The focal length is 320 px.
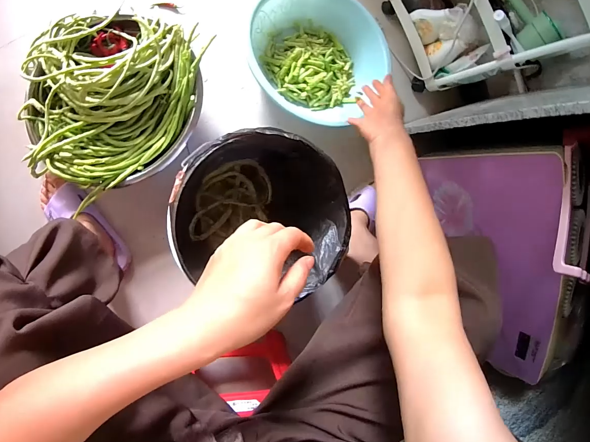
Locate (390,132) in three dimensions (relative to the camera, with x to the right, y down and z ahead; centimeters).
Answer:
(13.1, -11.4, 40.0)

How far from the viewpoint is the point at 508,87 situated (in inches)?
29.10

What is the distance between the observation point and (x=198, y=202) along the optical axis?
60.8 cm

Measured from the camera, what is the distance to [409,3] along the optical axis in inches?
27.33

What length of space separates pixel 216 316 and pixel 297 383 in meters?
0.334

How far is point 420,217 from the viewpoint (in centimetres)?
33.9

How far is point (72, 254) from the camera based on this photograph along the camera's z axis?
1.088 ft

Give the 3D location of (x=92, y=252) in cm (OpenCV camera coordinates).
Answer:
(-28.9, 5.0, 38.8)

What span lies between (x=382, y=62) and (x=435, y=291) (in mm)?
585

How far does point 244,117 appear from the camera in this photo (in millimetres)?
686

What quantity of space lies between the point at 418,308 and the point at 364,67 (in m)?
0.622

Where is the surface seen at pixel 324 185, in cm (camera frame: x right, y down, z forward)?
(4.7, -5.5, 49.1)

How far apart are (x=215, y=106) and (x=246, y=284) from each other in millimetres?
540

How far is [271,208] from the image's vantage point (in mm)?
658

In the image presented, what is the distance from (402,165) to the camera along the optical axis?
1.226 feet

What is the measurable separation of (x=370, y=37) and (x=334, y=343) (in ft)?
2.174

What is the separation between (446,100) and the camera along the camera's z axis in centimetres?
96.8
